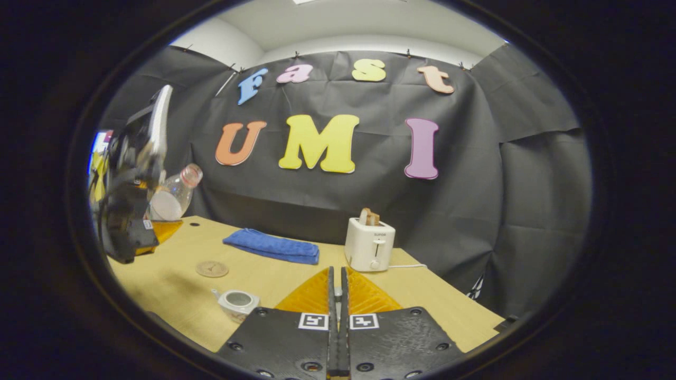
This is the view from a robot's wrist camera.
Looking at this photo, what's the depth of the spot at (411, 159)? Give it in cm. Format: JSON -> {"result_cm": 64}
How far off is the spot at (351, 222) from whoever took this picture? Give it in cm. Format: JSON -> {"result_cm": 59}
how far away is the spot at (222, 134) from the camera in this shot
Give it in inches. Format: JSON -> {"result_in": 31}
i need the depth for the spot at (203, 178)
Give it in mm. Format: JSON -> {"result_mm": 756}
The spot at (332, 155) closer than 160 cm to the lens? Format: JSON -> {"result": true}
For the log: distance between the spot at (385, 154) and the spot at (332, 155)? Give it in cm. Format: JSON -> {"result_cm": 22}
